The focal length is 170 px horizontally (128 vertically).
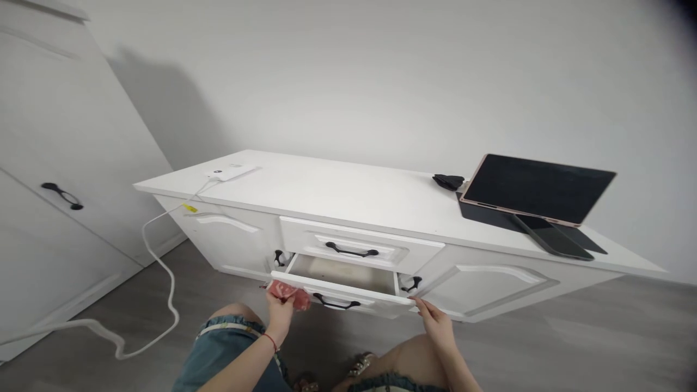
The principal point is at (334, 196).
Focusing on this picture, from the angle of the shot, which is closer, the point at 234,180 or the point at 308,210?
the point at 308,210

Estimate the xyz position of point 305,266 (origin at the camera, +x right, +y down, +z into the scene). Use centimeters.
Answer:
(-10.9, 35.0, 63.7)

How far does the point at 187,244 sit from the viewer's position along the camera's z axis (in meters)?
1.092

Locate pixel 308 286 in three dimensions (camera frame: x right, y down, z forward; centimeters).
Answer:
(-7.6, 34.3, 48.6)

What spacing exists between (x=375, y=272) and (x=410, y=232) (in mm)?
399

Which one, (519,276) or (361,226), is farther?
(519,276)

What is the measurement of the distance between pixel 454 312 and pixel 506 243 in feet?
1.873

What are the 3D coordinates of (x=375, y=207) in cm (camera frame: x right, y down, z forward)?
(10.5, 3.8, 43.9)

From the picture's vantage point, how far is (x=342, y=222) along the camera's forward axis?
1.276ft

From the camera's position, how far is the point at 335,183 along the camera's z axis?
22.29 inches

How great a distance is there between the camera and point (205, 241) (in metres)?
0.665

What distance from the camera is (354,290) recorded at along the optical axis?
455mm

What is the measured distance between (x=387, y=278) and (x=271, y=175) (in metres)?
0.656

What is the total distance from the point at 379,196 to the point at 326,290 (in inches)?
15.20

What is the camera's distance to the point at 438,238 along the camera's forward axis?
14.63 inches

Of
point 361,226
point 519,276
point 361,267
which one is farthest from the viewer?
point 361,267

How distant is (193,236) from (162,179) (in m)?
0.313

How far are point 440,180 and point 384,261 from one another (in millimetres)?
429

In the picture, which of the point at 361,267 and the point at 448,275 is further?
the point at 361,267

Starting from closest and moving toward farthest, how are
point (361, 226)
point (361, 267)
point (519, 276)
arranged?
point (361, 226) < point (519, 276) < point (361, 267)

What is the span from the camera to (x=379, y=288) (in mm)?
610

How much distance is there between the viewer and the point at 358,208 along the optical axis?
429 millimetres

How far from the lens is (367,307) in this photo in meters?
0.511
